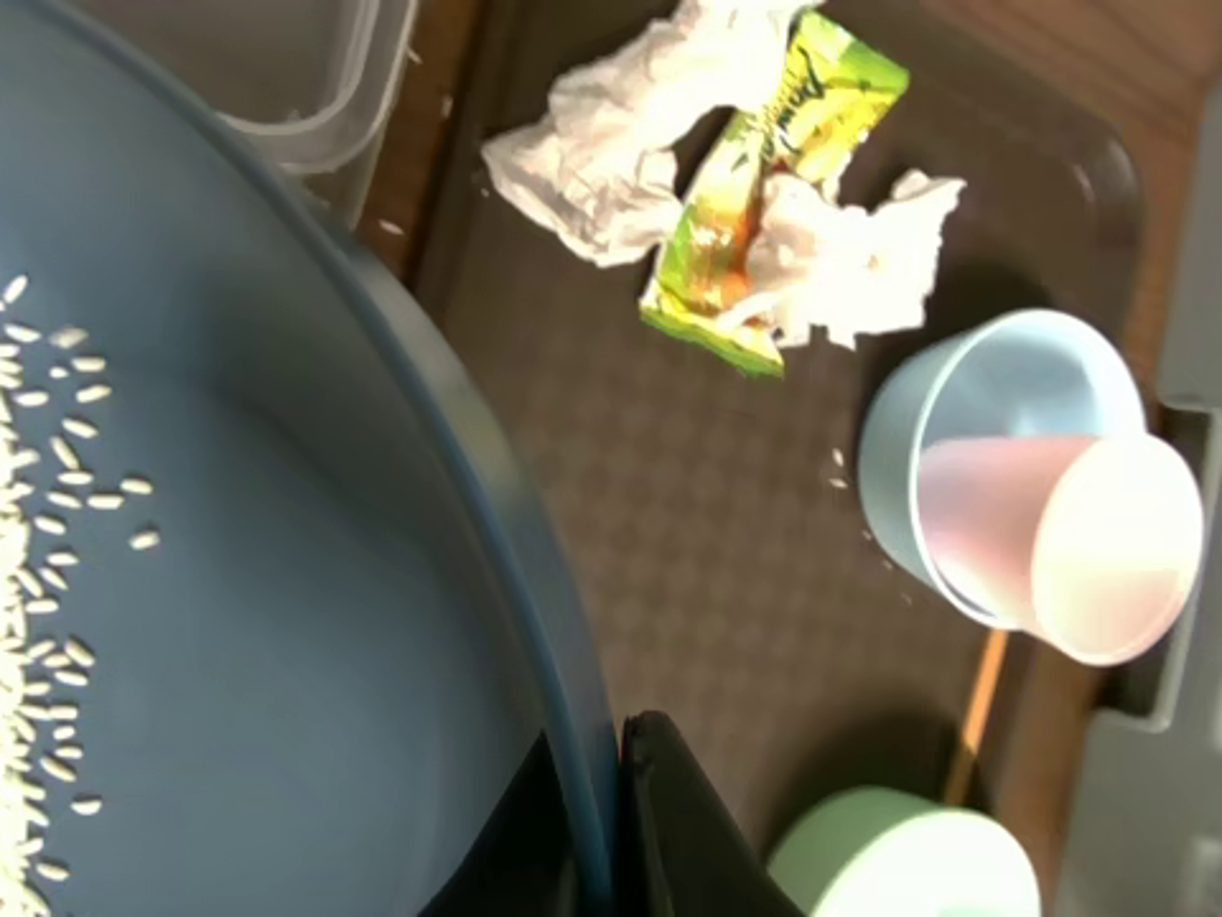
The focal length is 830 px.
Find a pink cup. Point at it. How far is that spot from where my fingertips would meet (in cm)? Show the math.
Where the fingertips would meet: at (591, 754), depth ≈ 9.5 cm
Pink cup: at (1060, 513), depth ≈ 25.8 cm
Ahead = object depth - fingertip depth = 25.8 - 9.5 = 16.3 cm
Right of the fingertips ≈ 14.5 cm
Down from the fingertips ≈ -1.7 cm
Distance = sqrt(ahead^2 + right^2 + down^2) = sqrt(16.3^2 + 14.5^2 + (-1.7)^2) = 21.9 cm
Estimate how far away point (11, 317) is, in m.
0.125
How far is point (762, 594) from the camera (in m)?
0.326
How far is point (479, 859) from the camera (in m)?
0.061
